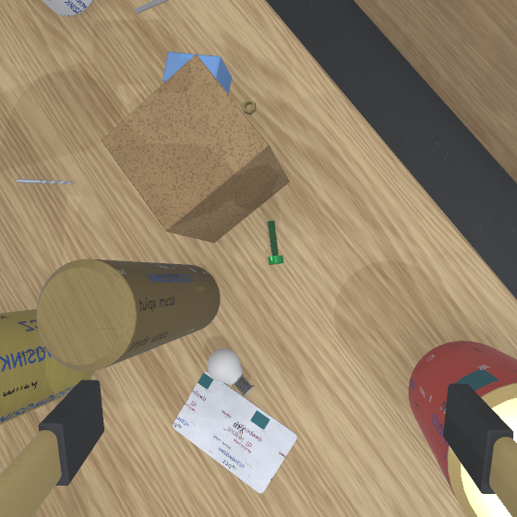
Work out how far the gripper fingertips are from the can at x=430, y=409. approx 5.2 in
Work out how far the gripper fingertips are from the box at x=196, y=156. approx 5.9 in
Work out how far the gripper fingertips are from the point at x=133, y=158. approx 6.7 in
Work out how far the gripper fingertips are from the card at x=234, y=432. approx 7.9 in
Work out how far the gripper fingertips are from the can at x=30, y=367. approx 8.0 in
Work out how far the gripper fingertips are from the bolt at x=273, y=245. approx 7.1 in
